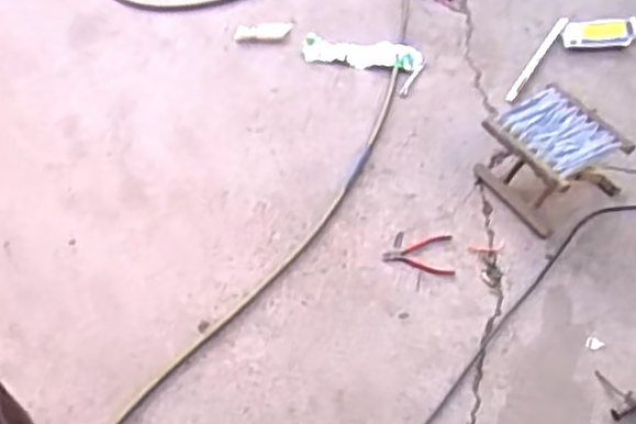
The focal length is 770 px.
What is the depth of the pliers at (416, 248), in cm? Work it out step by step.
Opposite edges: (382, 256), (454, 275)
Physical size across the line of sight ~ 15.5 cm
Size in the image = sqrt((454 - 382)**2 + (275 - 256)**2) = 74 px
Distance from the camera = focal length * physical size / size in the image = 770 * 15.5 / 74 = 161.3 cm
